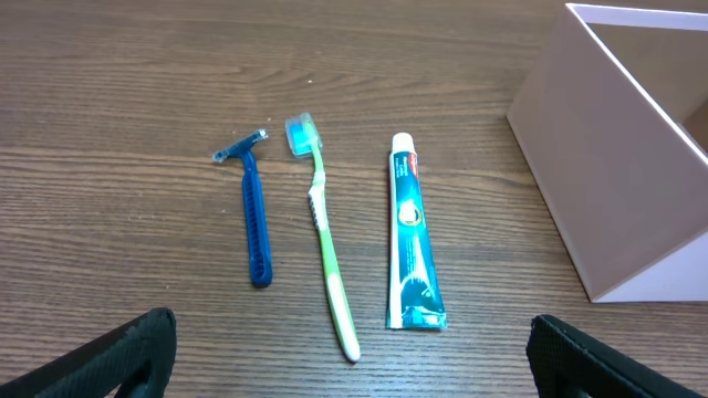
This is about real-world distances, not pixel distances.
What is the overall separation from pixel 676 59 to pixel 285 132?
1.071 feet

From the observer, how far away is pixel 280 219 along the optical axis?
24.4 centimetres

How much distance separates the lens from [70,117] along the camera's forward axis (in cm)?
28.5

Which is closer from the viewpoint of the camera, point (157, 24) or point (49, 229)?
point (49, 229)

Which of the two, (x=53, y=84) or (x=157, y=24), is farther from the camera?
(x=157, y=24)

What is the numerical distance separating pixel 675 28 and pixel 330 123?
0.276 metres

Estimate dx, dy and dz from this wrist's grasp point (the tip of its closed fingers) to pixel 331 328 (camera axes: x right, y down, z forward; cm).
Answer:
(-1.4, 3.9, 10.7)

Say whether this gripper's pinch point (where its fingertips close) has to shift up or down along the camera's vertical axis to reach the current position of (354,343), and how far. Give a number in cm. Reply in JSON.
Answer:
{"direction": "down", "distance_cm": 4.3}

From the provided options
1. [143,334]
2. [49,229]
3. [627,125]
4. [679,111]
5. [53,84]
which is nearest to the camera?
[143,334]

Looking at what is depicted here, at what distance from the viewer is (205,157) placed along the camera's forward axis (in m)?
0.272

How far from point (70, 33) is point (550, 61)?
446 millimetres

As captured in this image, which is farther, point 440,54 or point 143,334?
point 440,54

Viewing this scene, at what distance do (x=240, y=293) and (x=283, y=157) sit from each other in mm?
112

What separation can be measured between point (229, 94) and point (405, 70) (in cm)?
17.5

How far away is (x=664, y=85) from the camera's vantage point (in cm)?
31.3

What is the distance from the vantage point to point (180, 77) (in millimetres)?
329

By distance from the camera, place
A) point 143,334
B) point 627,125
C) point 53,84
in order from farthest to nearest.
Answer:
point 53,84 > point 627,125 > point 143,334

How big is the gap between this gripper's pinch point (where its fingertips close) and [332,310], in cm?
11.5

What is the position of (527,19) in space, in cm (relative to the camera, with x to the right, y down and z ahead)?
(22.6, -24.1, 47.3)

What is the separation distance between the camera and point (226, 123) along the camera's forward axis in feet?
0.975

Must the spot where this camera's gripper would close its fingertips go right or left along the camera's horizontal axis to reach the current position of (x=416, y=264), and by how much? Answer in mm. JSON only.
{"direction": "right", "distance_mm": 37}

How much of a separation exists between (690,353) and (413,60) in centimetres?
32.6

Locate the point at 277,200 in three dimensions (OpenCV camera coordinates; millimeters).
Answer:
(-56, 0, 253)

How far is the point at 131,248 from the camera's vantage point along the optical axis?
0.725 ft

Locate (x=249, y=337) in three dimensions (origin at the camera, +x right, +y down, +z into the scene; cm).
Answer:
(-5.9, 7.5, 19.5)

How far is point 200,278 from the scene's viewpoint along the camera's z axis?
0.214 m

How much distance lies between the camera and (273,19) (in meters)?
0.410
